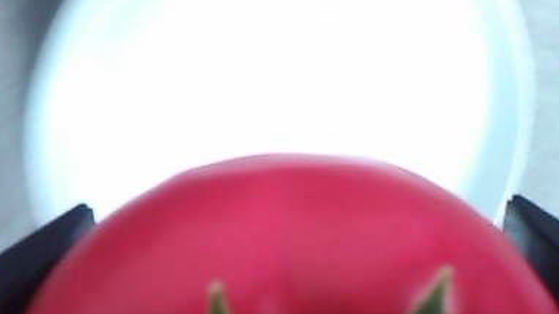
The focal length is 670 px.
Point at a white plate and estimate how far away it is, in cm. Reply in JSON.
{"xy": [280, 30], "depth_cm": 25.5}
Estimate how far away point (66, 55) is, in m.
0.228
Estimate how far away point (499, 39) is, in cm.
27.1
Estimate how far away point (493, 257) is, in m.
0.086
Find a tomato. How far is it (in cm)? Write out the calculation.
Pixel: (300, 286)
Edges: (44, 283), (542, 283)
Span in the image = 542 - 44 = 498 px
Actual span ≈ 6.3 cm
Depth = focal length × actual span / span in the image = 670 × 6.3 / 498 = 8.5 cm
